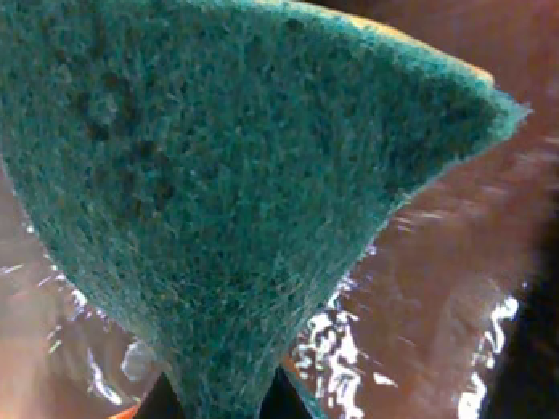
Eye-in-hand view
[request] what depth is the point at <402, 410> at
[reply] 15 cm
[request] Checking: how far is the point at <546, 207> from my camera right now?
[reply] 13 cm
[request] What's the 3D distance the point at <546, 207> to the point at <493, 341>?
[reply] 4 cm
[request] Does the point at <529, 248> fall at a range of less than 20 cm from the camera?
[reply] yes
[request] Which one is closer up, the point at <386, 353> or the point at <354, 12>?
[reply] the point at <354, 12>
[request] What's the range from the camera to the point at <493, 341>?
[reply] 14 cm
